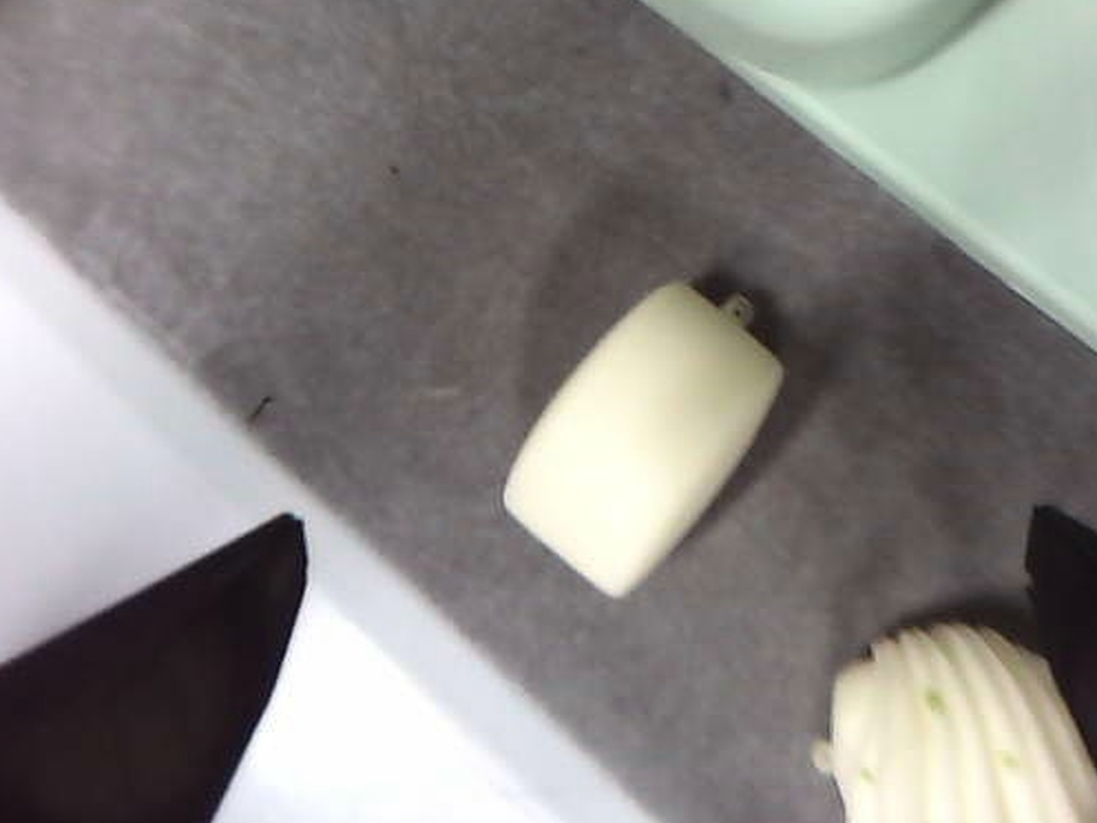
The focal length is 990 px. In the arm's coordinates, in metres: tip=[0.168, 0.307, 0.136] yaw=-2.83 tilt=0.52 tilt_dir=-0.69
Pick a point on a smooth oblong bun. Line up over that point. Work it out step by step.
Smooth oblong bun: pixel (642, 432)
Spot straight below the gripper: (808, 464)
Error right in the picture: about -0.025 m
Error up in the picture: about 0.009 m
Picture right, in the arm's axes = (cos(yaw), sin(yaw)) = (cos(-2.83), sin(-2.83)) = (-0.952, -0.307)
Picture up, in the arm's axes = (-sin(yaw), cos(yaw)) = (0.307, -0.952)
Move = error right * picture right + error up * picture up = -0.025 * (-0.952, -0.307) + 0.009 * (0.307, -0.952) = (0.027, -0.001) m
Target = tip + move = (0.168, 0.307) + (0.027, -0.001) = (0.195, 0.306) m
Length of the move = sqrt(0.027^2 + (-0.001)^2) = 0.027 m
Lined up already (within 0.02 m)? 0.027 >= 0.02, so no
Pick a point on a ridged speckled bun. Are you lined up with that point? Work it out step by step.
Ridged speckled bun: pixel (963, 737)
Spot straight below the gripper: (808, 464)
Error right in the picture: about 0.033 m
Error up in the picture: about -0.047 m
Picture right, in the arm's axes = (cos(yaw), sin(yaw)) = (cos(-2.83), sin(-2.83)) = (-0.952, -0.307)
Picture up, in the arm's axes = (-sin(yaw), cos(yaw)) = (0.307, -0.952)
Move = error right * picture right + error up * picture up = 0.033 * (-0.952, -0.307) + (-0.047) * (0.307, -0.952) = (-0.046, 0.035) m
Target = tip + move = (0.168, 0.307) + (-0.046, 0.035) = (0.122, 0.342) m
Length of the move = sqrt((-0.046)^2 + 0.035^2) = 0.058 m
Lined up (within 0.02 m)? 0.058 >= 0.02, so no
